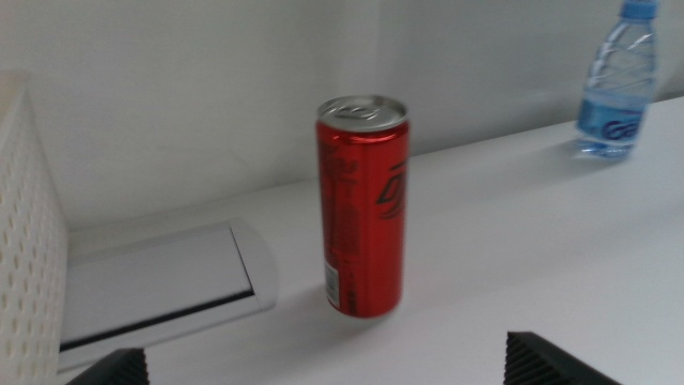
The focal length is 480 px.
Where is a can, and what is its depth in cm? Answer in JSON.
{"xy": [361, 209], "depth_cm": 29.4}
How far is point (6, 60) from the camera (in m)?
0.361
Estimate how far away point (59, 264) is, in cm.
37.6
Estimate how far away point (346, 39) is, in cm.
45.7
